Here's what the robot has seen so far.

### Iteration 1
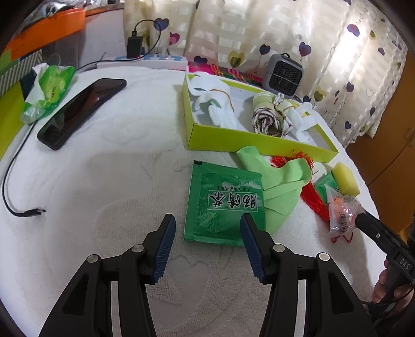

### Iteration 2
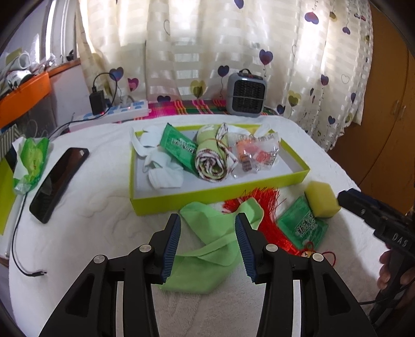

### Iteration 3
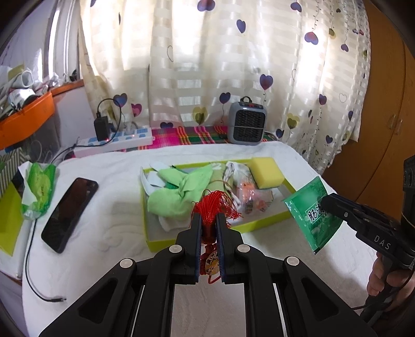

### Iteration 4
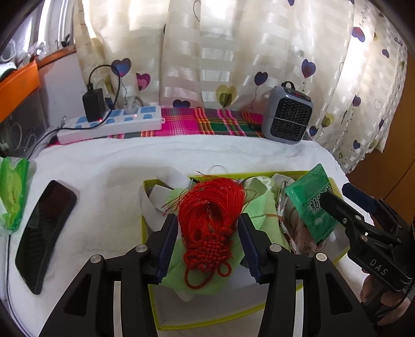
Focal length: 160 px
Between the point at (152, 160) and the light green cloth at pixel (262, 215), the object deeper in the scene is the point at (152, 160).
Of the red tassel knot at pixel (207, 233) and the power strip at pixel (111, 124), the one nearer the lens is the red tassel knot.
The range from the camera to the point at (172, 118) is 14.3 inches.
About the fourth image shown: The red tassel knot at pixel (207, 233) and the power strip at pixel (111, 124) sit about 11.4 inches from each other.
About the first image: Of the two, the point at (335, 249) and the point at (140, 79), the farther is the point at (140, 79).
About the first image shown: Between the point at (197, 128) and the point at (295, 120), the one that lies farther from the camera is the point at (295, 120).
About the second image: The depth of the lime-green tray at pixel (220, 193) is 7.8 inches.
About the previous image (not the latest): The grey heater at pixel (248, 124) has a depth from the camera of 17.8 inches.
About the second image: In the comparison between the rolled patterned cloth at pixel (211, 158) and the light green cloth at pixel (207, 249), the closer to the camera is the light green cloth.
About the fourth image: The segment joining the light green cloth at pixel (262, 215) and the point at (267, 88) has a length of 15.3 inches.
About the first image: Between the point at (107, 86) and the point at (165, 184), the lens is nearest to the point at (165, 184).
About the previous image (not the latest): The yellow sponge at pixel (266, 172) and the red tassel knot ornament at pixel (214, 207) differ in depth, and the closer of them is the red tassel knot ornament.
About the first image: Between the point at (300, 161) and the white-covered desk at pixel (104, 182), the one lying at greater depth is the point at (300, 161).
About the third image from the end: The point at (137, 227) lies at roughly 6.9 inches from the camera.
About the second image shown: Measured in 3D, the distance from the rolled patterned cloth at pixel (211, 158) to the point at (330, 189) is 8.1 inches.
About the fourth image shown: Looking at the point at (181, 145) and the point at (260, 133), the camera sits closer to the point at (181, 145).
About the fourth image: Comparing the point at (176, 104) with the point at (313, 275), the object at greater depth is the point at (176, 104).
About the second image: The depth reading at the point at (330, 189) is 8.3 inches.
